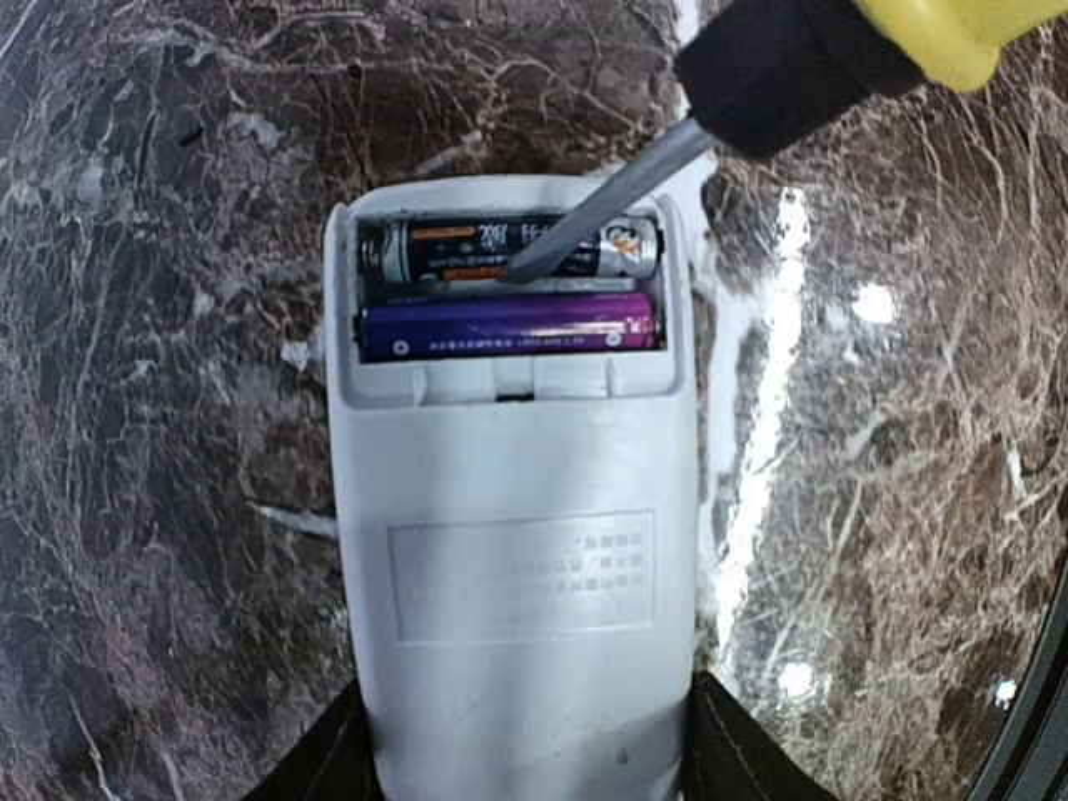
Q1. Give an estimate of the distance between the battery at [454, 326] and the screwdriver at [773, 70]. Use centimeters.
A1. 5.6

